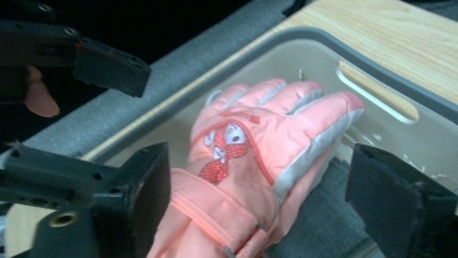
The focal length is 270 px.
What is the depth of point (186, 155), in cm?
29.0
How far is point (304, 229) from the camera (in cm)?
23.8
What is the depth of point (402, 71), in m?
0.30
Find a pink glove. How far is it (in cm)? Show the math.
Location: (268, 129)
Endpoints: (188, 166), (292, 223)
Size in the image = √((292 - 188)² + (223 - 166)²) = 119 px
Physical size ≈ 7.7 cm
Distance from the camera = focal length · physical size / size in the image = 270 · 7.7 / 119 = 17.5 cm
